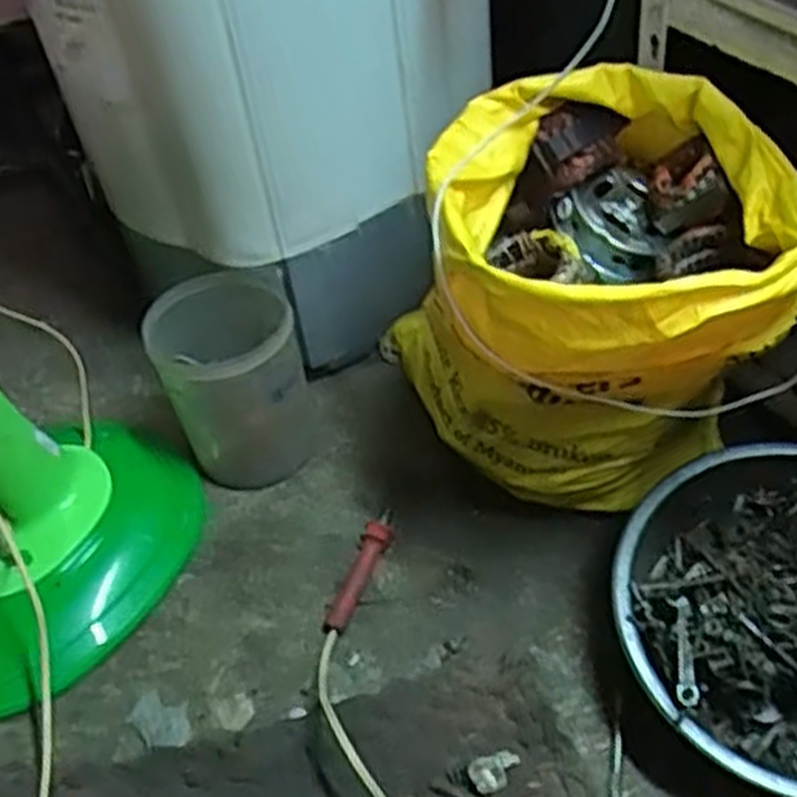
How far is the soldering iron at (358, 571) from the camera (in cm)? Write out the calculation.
Opposite edges: (385, 515), (326, 633)
Real size parallel to the image plane ≈ 12.3 cm
Size in pixels = √((385 - 326)² + (633 - 515)²) = 132 px
Focal length ≈ 950 px
Distance = focal length × real size / size in pixels = 950 × 12.3 / 132 = 88.5 cm
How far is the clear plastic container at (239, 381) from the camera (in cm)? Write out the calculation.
Opposite edges: (191, 278), (285, 479)
Real size parallel to the image plane ≈ 22.1 cm
Size in pixels = √((285 - 191)² + (479 - 278)²) = 222 px
Distance = focal length × real size / size in pixels = 950 × 22.1 / 222 = 94.6 cm
